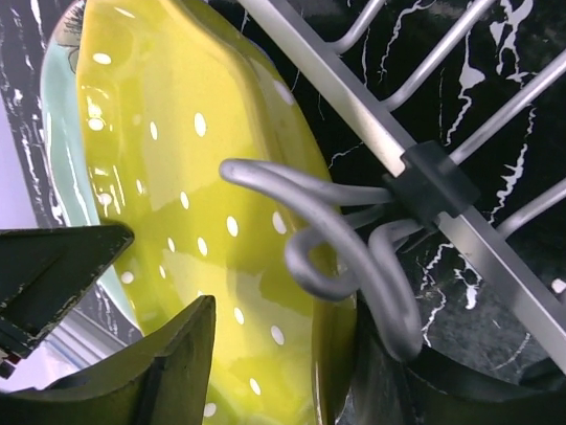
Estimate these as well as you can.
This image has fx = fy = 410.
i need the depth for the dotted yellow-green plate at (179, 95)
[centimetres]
Approx. 16 cm
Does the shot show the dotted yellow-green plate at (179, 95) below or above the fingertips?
Above
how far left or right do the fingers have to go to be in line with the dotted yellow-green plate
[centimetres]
Left: 4 cm
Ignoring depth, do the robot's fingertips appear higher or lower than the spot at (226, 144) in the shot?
Lower
